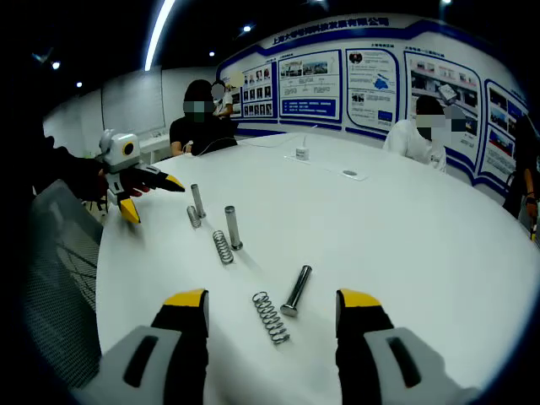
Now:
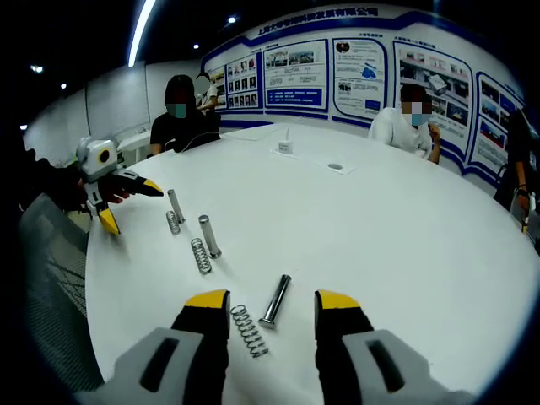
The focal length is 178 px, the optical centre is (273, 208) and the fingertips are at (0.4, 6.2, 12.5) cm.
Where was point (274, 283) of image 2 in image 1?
[295, 273]
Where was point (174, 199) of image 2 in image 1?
[196, 194]
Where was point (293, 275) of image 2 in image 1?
[312, 266]
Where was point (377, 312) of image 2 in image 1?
[390, 308]
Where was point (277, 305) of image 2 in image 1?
[299, 293]
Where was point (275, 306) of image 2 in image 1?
[297, 294]
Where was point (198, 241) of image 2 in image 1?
[220, 233]
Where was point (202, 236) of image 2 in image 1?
[225, 228]
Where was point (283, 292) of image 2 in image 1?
[304, 281]
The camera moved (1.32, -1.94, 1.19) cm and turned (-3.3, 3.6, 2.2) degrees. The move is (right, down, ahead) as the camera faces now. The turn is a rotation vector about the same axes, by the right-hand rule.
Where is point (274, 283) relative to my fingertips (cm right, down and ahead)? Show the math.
In image 1: (295, 273)
Lens distortion: small
With the camera's turn undone = (295, 273) rotated by (3.3, -3.6, -2.2) degrees = (286, 261)
Disparity in y = 261 − 283 = -22 px
Pixels from centre = 261 − 208 = 53 px
Depth = (focal length × move down − pixels from centre × move ahead) ÷ disparity = (178 × (-1.94) − 53 × 1.19) ÷ (-22) = (-345.32 − 63.07) ÷ (-22) = -408.39 ÷ (-22) = 18.6 cm
Right of the camera ≈ 0.2 cm
Down from the camera ≈ 8.2 cm
Offset = (right, down, depth) − fingertips = (0.2, 8.2, 18.6) − (0.4, 6.2, 12.5) = (-0.2, 2.0, 6.1) cm
Would the fingertips close on that exact spot? no
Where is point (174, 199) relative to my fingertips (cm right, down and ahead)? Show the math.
In image 1: (196, 194)
Lens distortion: noticeable, but triangulation still works here
With the camera's turn undone = (196, 194) rotated by (3.3, -3.6, -2.2) degrees = (181, 186)
Disparity in y = 186 − 199 = -13 px
Pixels from centre = 186 − 208 = -22 px
Depth = (focal length × move down − pixels from centre × move ahead) ÷ disparity = (178 × (-1.94) − (-22) × 1.19) ÷ (-13) = (-345.32 − (-26.18)) ÷ (-13) = -319.14 ÷ (-13) = 24.5 cm
Right of the camera ≈ -15.3 cm
Down from the camera ≈ -1.4 cm
Offset = (right, down, depth) − fingertips = (-15.3, -1.4, 24.5) − (0.4, 6.2, 12.5) = (-15.7, -7.6, 12.0) cm
Would the fingertips close on that exact spot? no
